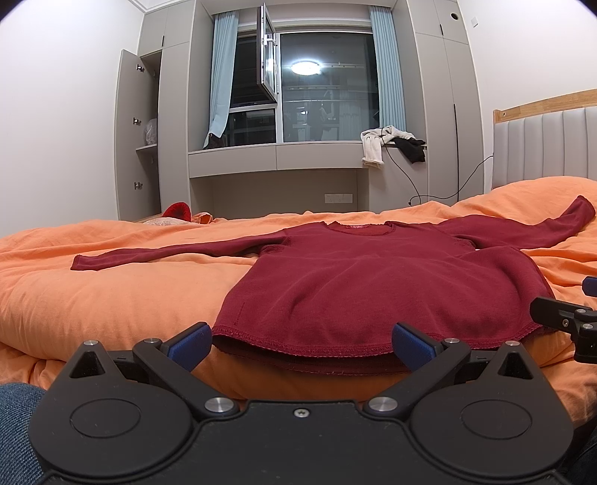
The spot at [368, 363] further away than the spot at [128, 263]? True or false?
false
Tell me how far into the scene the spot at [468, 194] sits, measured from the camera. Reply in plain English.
Around 6.3ft.
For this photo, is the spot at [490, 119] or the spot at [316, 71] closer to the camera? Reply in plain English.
The spot at [490, 119], by the look of it.
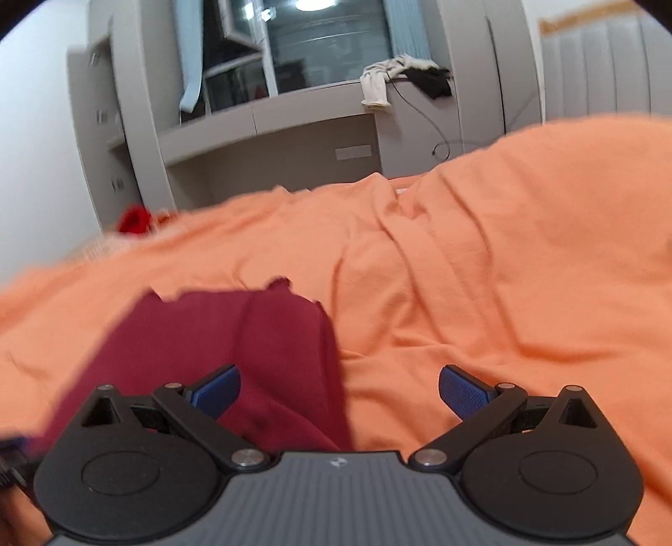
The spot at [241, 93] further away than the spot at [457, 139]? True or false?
true
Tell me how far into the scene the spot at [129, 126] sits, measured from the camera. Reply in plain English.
Around 5.0ft.
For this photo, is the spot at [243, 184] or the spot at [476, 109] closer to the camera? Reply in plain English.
The spot at [476, 109], by the look of it.
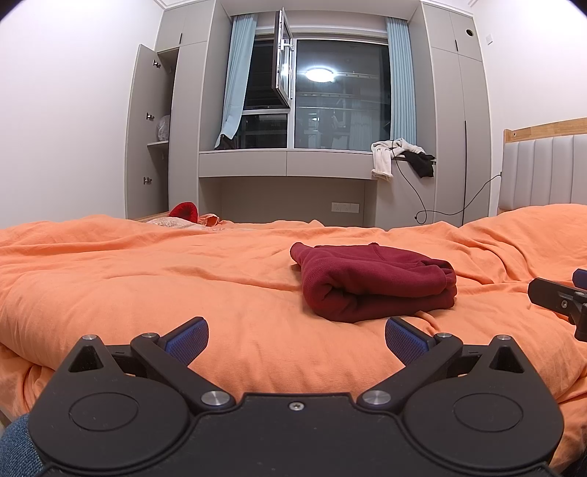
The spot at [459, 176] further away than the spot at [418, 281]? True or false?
true
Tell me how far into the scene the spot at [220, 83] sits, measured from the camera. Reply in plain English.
Around 6.8ft.
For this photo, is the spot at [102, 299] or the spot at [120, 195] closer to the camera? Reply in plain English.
The spot at [102, 299], by the look of it.
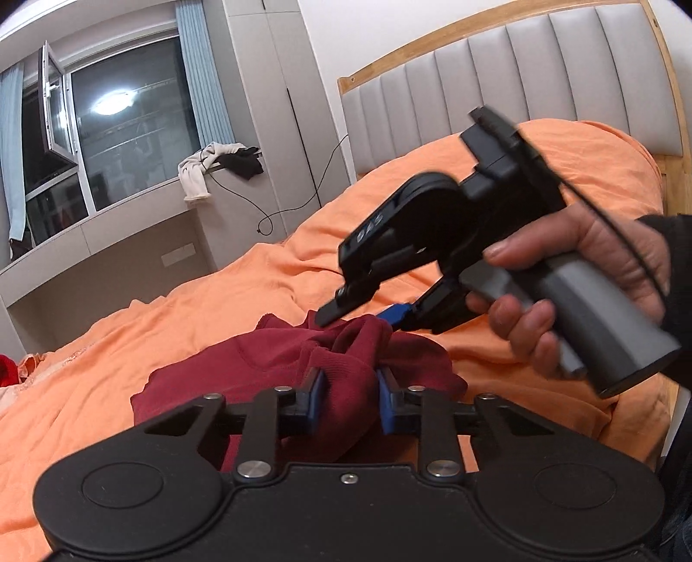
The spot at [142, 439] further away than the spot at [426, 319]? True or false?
false
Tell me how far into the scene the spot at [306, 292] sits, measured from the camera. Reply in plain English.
Around 1.4ft.
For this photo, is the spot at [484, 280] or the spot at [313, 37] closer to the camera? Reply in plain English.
The spot at [484, 280], by the look of it.
